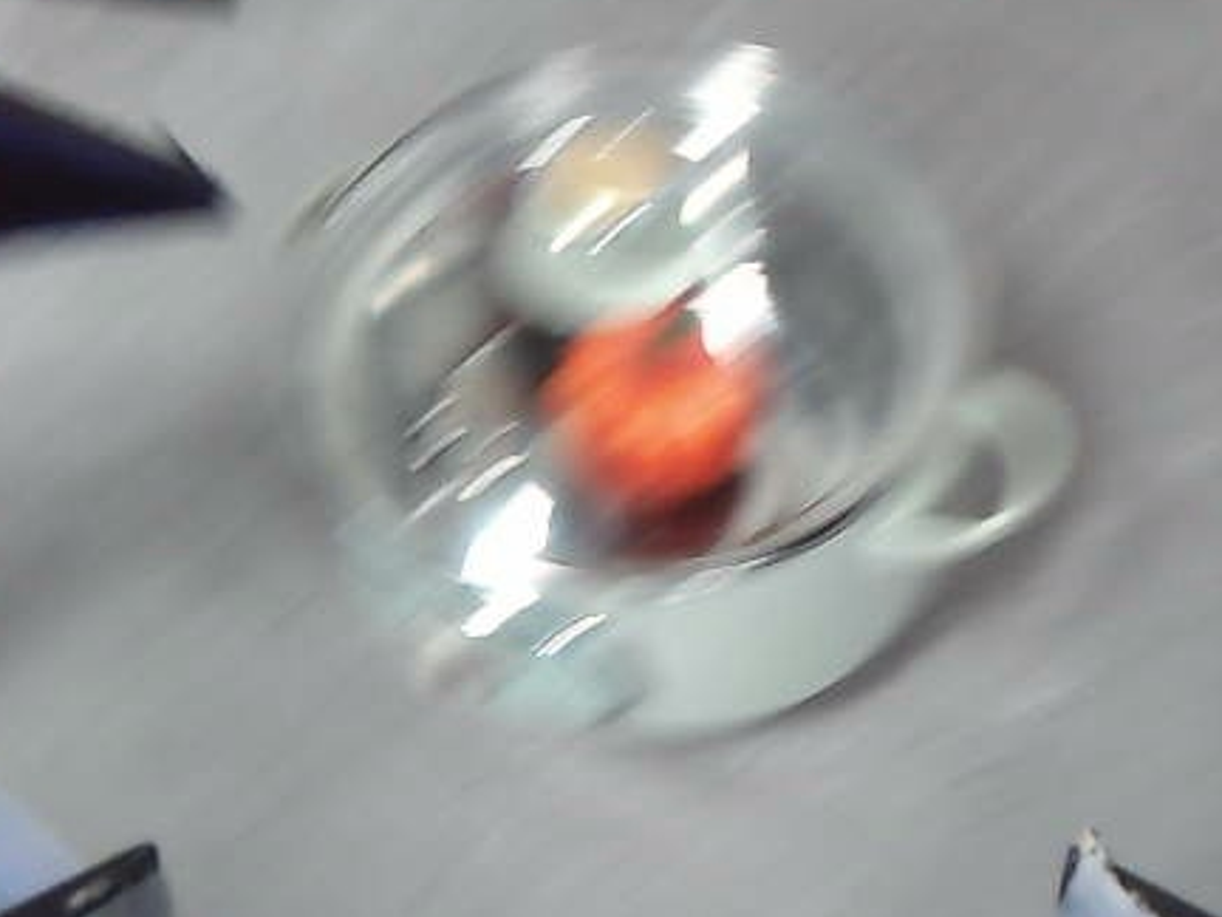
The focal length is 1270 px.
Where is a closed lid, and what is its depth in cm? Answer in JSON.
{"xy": [431, 329], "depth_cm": 53.6}
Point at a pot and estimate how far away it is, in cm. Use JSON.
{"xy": [782, 652], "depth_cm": 45.0}
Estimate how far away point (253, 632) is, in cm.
56.8
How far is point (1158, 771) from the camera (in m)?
0.49
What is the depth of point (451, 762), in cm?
52.8
